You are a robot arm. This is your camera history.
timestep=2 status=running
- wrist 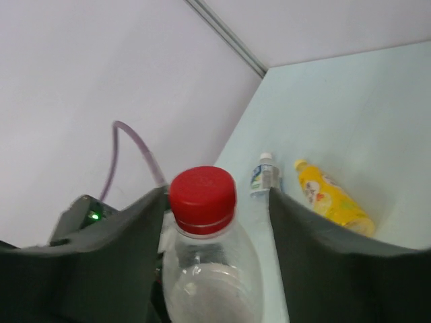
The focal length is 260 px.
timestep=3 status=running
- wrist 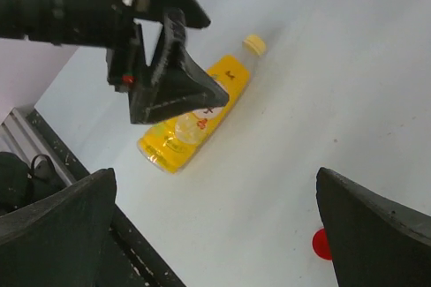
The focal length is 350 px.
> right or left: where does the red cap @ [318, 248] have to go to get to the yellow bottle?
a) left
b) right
a)
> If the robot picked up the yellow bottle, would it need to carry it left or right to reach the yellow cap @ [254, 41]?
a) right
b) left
a)
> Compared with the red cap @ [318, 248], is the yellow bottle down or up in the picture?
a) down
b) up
b)
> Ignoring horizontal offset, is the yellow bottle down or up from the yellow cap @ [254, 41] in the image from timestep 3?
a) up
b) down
b)
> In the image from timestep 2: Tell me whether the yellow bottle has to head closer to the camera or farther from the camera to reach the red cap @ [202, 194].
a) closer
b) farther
a)
